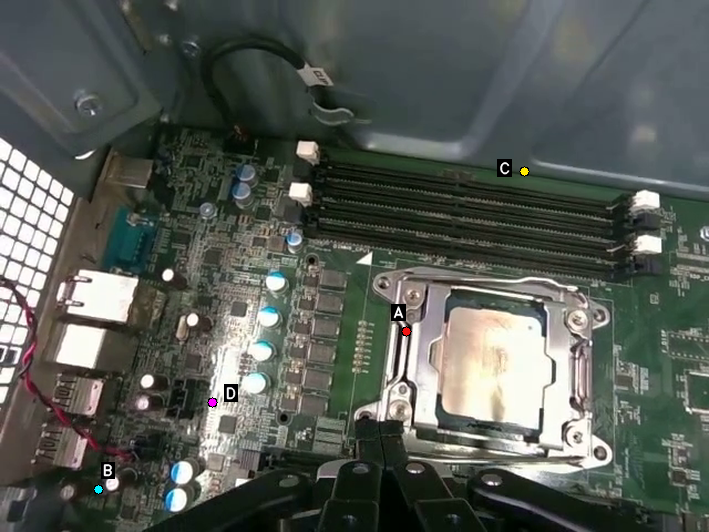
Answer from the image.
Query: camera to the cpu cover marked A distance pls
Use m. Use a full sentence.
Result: The cpu cover marked A appears at a camera distance of 0.180m.
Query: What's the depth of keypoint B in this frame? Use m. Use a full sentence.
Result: From where the picture was taken, keypoint B is about 0.164m away.
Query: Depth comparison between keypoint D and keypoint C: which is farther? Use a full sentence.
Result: Of keypoint D and keypoint C, the one farther from the camera is keypoint C.
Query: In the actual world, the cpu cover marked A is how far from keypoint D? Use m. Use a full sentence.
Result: The distance separating the cpu cover marked A and keypoint D is roughly 0.083m.
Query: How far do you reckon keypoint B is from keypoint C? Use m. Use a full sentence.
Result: The distance of keypoint B from keypoint C is about 0.223m.
